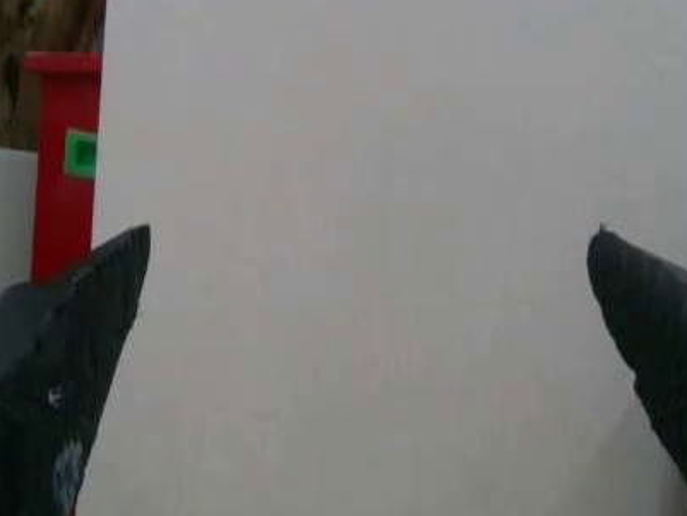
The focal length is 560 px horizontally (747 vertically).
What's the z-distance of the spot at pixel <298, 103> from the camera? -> It's roughly 0.427 metres from the lens.
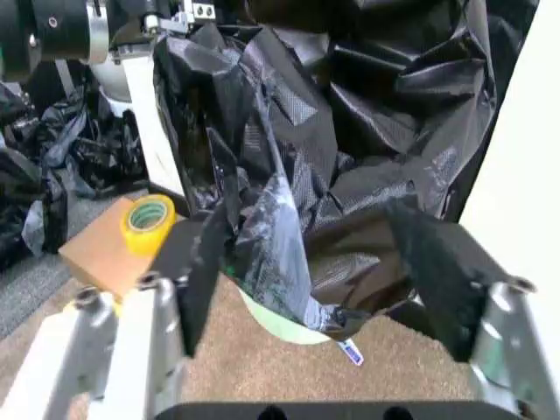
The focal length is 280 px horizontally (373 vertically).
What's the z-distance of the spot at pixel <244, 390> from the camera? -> It's roughly 0.541 metres from the lens.
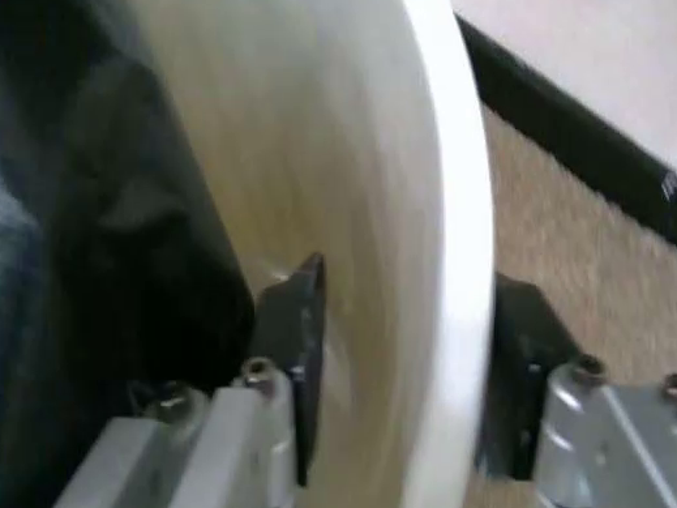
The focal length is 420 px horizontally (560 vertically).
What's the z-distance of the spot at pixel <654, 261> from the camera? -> It's roughly 0.395 metres from the lens.
